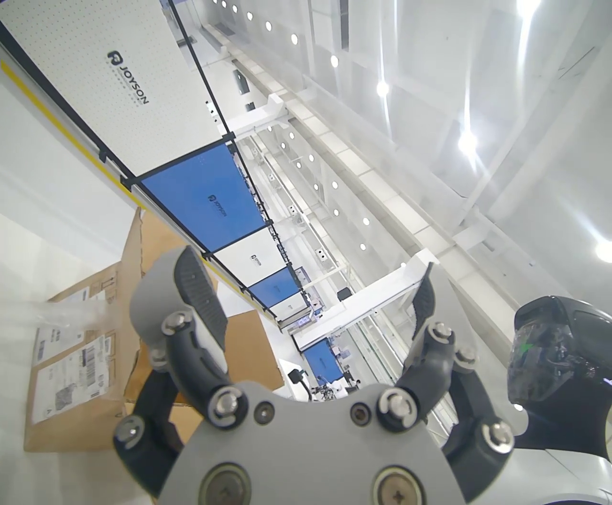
- point (119, 18) camera distance: 135 centimeters.
- point (233, 173) camera depth: 265 centimeters.
- viewer distance to point (104, 414): 26 centimeters.
